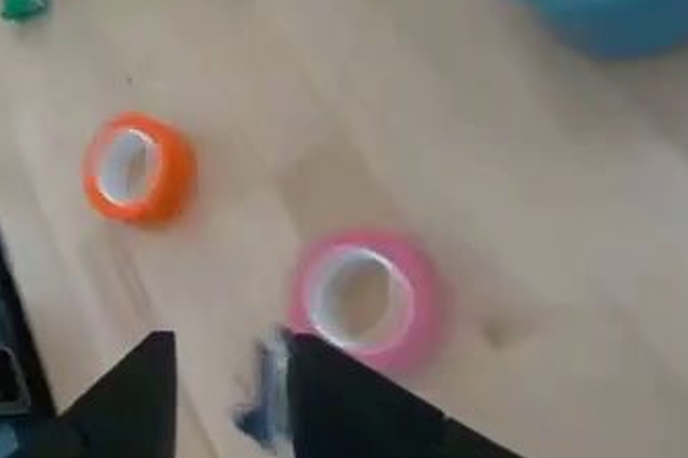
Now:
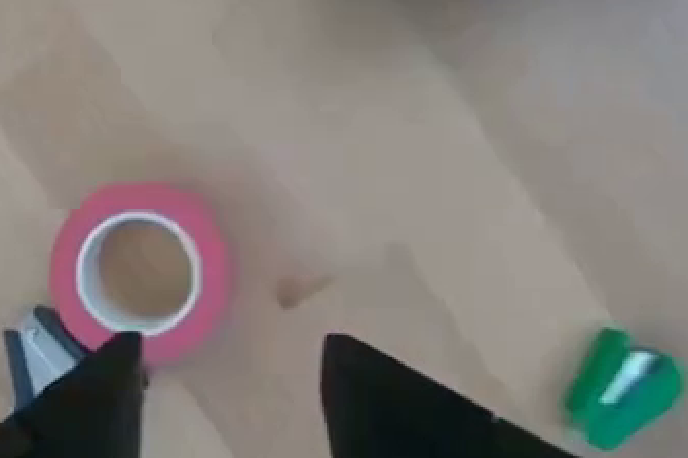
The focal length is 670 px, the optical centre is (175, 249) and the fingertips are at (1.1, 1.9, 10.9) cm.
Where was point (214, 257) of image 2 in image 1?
[424, 293]
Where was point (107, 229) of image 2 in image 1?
[340, 265]
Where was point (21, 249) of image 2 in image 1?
[279, 284]
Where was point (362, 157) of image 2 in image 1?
[572, 215]
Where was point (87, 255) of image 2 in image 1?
[322, 285]
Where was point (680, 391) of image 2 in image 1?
out of view
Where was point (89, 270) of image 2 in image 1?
[321, 296]
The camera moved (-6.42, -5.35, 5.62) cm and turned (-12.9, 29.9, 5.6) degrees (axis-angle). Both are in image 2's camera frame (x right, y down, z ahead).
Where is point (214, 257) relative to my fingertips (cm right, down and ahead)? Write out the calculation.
Same point in image 1: (424, 293)
Lens distortion: small
With the camera's turn undone = (424, 293) rotated by (12.9, -29.9, -5.6) degrees = (58, 133)
Disparity in x = 58 - 214 = -156 px
Pixels from centre = 58 - 175 = -117 px
Depth = (focal length × move right - pixels from centre × move ahead) / disparity = (670 × (-6.42) - (-117) × 5.62) / (-156) = (-4301.4 - (-657.54)) / (-156) = -3643.86 / (-156) = 23.4 cm
Right of the camera = (x - centre x) × depth / focal length = (214 - 175) × 23.4 / 670 = 1.4 cm
Down from the camera = (y - centre y) × depth / focal length = (257 - 249) × 23.4 / 670 = 0.3 cm
From the fingertips = (right, down, depth) - fingertips = (1.4, 0.3, 23.4) - (1.1, 1.9, 10.9) = (0.3, -1.6, 12.5) cm
Would closing now pinch that exact spot? no
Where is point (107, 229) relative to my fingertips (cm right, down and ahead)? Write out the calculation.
Same point in image 1: (340, 265)
Lens distortion: small
With the camera's turn undone = (340, 265) rotated by (12.9, -29.9, -5.6) degrees = (-26, 109)
Disparity in x = -26 - 107 = -133 px
Pixels from centre = -26 - 175 = -201 px
Depth = (focal length × move right - pixels from centre × move ahead) / disparity = (670 × (-6.42) - (-201) × 5.62) / (-133) = (-4301.4 - (-1129.62)) / (-133) = -3171.78 / (-133) = 23.8 cm
Right of the camera = (x - centre x) × depth / focal length = (107 - 175) × 23.8 / 670 = -2.4 cm
Down from the camera = (y - centre y) × depth / focal length = (229 - 249) × 23.8 / 670 = -0.7 cm
From the fingertips = (right, down, depth) - fingertips = (-2.4, -0.7, 23.8) - (1.1, 1.9, 10.9) = (-3.5, -2.6, 12.9) cm
Would closing now pinch that exact spot? no
